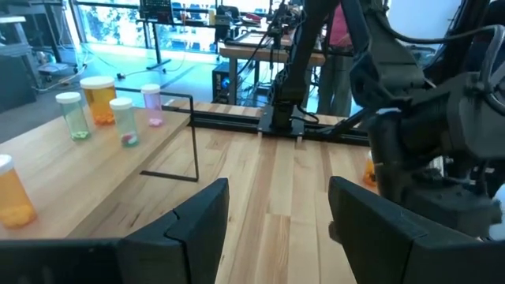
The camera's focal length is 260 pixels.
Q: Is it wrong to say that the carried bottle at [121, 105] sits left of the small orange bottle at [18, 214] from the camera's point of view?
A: Yes.
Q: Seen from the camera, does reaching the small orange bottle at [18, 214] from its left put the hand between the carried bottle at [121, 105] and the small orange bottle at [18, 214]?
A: No.
